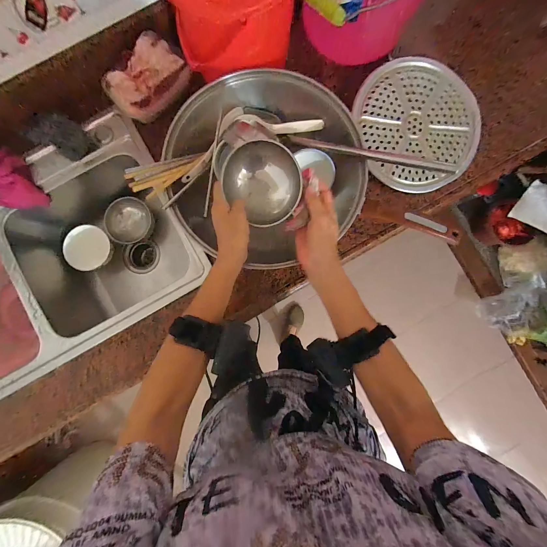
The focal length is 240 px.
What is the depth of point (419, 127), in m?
0.487
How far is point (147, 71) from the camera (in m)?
0.444
